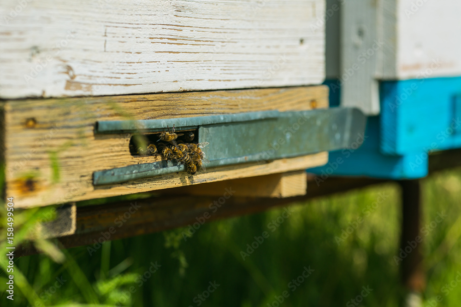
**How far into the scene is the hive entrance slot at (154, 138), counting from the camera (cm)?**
59.2

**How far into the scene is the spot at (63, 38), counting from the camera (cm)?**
51.3

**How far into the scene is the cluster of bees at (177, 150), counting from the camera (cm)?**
57.4

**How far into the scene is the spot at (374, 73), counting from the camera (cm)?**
78.4

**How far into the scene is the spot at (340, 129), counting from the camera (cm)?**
72.6

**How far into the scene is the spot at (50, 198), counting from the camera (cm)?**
51.2

